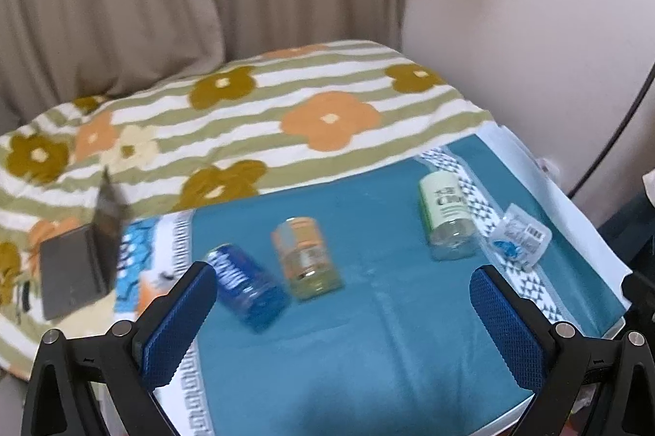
(1) Sweeping your eyes left to right across the picture, which one do you see second, the blue cup located at column 245, row 287 or the green-label cup located at column 446, row 214?
Solution: the green-label cup
(2) Would a hand coming straight in from the right edge of the frame pass the green-label cup located at column 446, row 214's horizontal position before reaching the yellow-orange cup located at column 304, row 258's?
Solution: yes
(3) Ranking the objects by how close they appear to the image's bottom edge, closest first, does the green-label cup located at column 446, row 214 rank above the blue cup located at column 245, row 287?
Solution: no
